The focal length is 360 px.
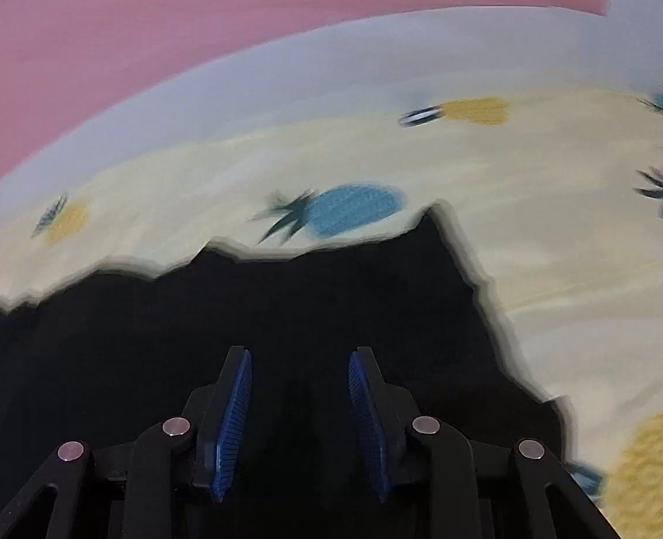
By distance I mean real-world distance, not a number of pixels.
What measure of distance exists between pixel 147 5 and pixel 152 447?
67.3 centimetres

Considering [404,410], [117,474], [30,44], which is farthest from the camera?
[30,44]

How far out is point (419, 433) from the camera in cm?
7.5

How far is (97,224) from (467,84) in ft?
2.24

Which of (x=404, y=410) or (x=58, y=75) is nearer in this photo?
(x=404, y=410)

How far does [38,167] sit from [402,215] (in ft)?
2.63

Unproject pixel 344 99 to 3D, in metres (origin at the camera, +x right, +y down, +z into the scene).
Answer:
(0.027, -0.288, 0.568)

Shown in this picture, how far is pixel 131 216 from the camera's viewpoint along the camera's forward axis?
491 mm

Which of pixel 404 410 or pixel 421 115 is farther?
pixel 421 115

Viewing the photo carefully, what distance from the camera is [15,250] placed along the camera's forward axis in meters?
0.54

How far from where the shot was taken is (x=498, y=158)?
414 millimetres

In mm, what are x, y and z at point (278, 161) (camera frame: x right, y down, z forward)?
(-75, -157, 506)

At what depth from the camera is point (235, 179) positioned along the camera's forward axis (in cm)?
49.7

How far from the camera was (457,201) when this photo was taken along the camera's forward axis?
1.226ft

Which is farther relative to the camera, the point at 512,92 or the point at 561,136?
the point at 512,92

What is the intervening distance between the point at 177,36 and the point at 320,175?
36.8cm

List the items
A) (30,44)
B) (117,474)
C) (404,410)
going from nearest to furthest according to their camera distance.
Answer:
(117,474) < (404,410) < (30,44)

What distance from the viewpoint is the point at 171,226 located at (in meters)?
0.45

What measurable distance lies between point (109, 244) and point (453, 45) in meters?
0.64

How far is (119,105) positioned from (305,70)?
0.36 meters

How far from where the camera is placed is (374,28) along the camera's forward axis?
19.23 inches

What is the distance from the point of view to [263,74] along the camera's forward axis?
1.762 ft

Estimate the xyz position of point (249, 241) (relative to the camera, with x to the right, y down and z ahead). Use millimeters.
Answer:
(-91, -32, 397)
